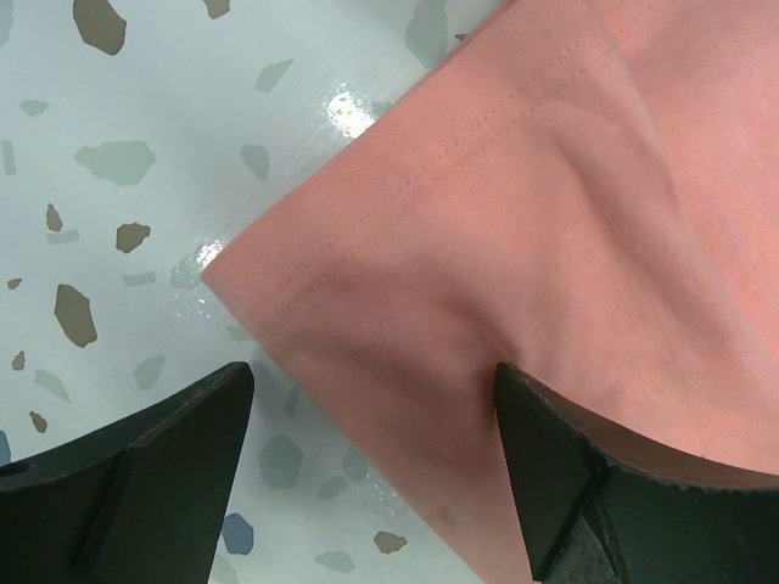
[request] If I wanted my jaws lined up with the cloth at (558, 212), how far would I slide sideways?
[reply] 58 millimetres to the right
[request] How far ahead of your fingertips is the cloth at (558, 212), counting only the way the gripper faces?
[reply] about 36 millimetres
